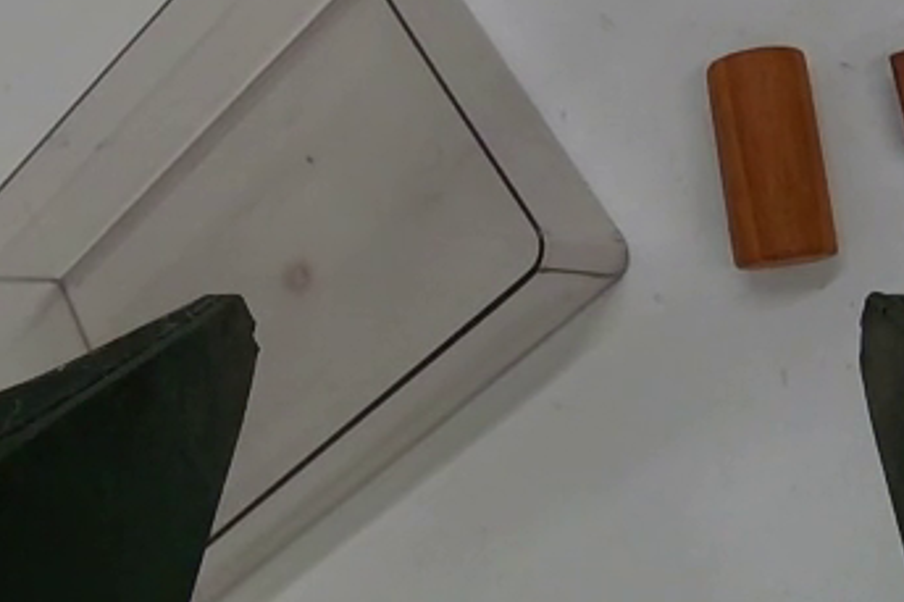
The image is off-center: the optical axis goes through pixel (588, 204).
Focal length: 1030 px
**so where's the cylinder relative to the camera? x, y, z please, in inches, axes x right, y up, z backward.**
(2.0, 0.1, -11.1)

